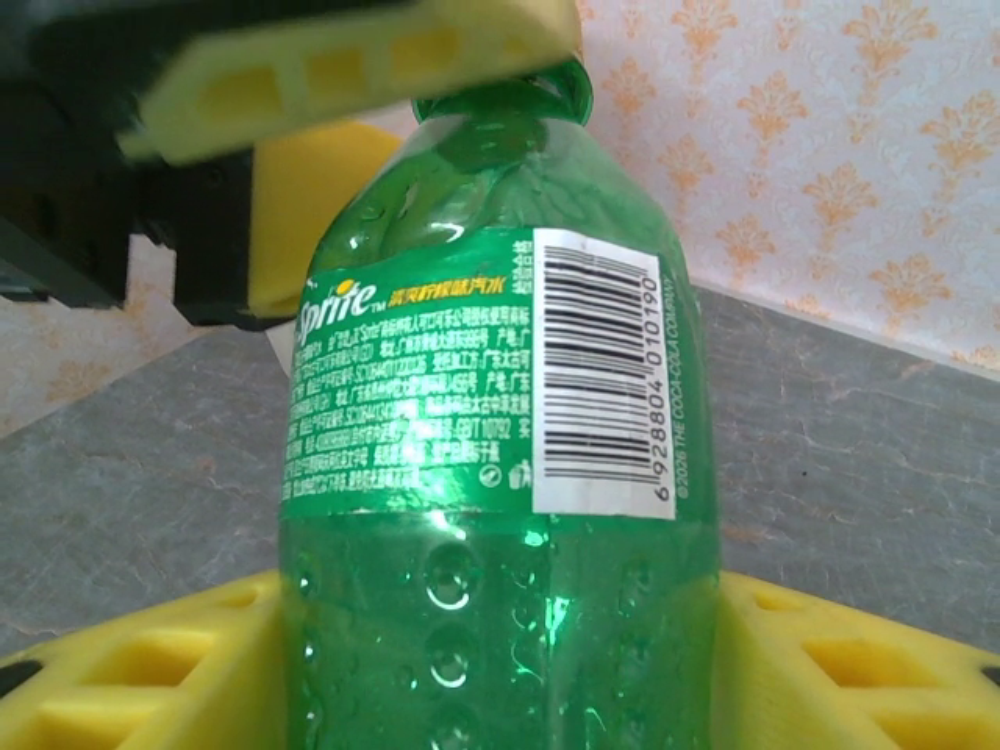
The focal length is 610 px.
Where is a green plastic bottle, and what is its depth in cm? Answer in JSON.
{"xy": [502, 535], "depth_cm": 6.1}
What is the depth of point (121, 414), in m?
0.508
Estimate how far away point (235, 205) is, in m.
0.140
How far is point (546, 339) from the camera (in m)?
0.068
